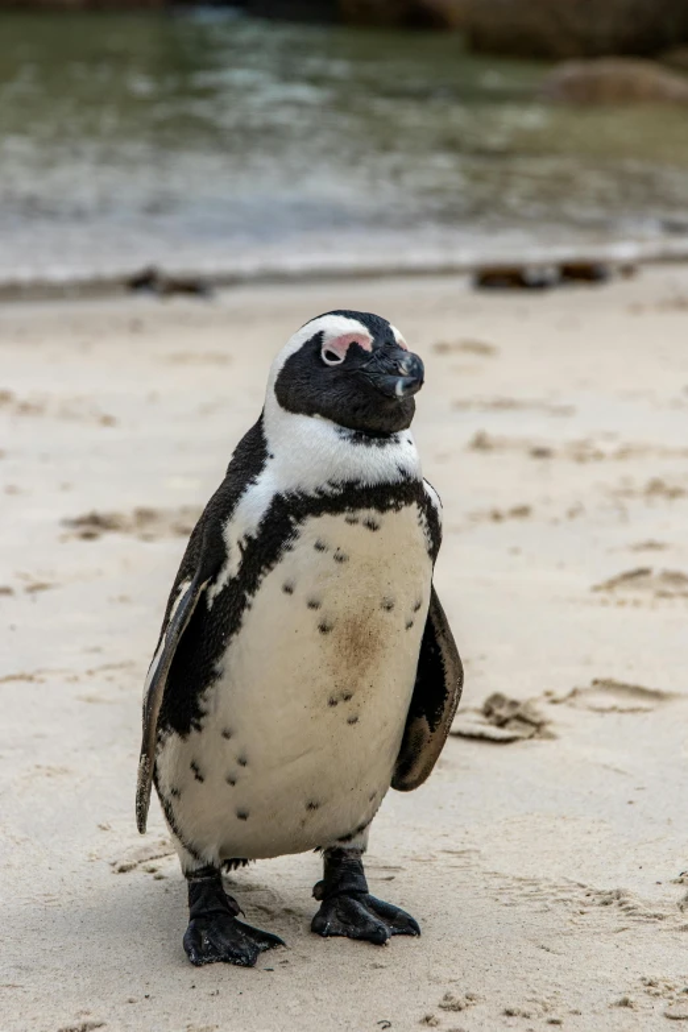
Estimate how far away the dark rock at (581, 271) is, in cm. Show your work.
Opposite edges: (558, 272), (610, 272)
True size: about 35.5 cm
Size in the image = 610 - 558 = 52 px
Focal length: about 1450 px
Depth = focal length * true size / size in the image = 1450 * 35.5 / 52 = 989.9 cm
